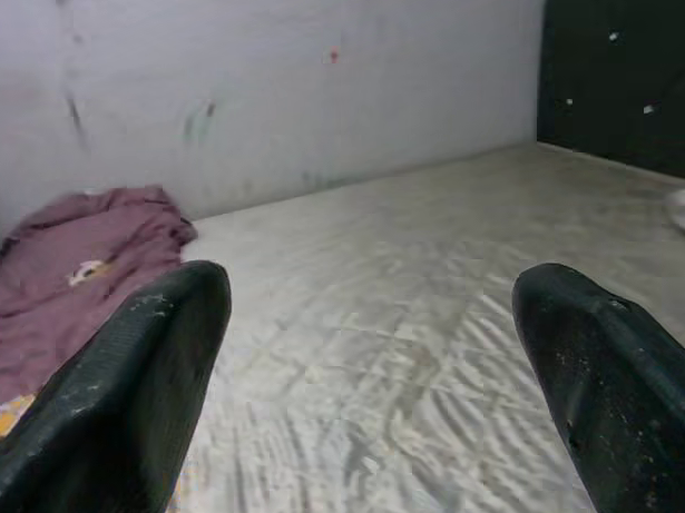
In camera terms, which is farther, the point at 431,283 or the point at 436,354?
the point at 431,283

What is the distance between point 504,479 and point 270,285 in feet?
1.941

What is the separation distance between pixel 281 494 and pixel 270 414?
130 millimetres

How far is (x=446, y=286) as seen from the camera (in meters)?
0.863

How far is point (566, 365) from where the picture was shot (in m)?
0.081

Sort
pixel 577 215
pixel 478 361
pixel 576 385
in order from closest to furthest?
1. pixel 576 385
2. pixel 478 361
3. pixel 577 215

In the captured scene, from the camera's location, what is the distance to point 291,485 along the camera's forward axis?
533mm

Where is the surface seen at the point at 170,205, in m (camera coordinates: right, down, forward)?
(-0.483, -0.144, 1.282)

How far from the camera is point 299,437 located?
595 mm

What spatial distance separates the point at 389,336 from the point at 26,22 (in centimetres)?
112.0

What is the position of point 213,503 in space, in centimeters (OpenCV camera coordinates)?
(-15.1, 28.8, 52.6)

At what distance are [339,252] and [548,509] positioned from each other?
26.61 inches

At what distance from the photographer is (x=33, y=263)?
1.055 m

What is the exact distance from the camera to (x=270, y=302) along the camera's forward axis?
0.898 metres

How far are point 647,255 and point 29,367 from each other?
113.3 cm

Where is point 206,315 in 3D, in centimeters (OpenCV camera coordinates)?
(-2.7, 1.2, 9.0)

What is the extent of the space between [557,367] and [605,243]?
0.979 m

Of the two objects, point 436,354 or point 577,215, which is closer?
point 436,354

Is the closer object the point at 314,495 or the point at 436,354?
the point at 314,495

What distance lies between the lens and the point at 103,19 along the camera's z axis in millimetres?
1122

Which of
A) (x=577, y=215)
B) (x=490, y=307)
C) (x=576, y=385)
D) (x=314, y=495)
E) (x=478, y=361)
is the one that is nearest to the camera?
(x=576, y=385)

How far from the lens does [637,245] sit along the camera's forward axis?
906 millimetres

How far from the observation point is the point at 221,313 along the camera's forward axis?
0.100 metres
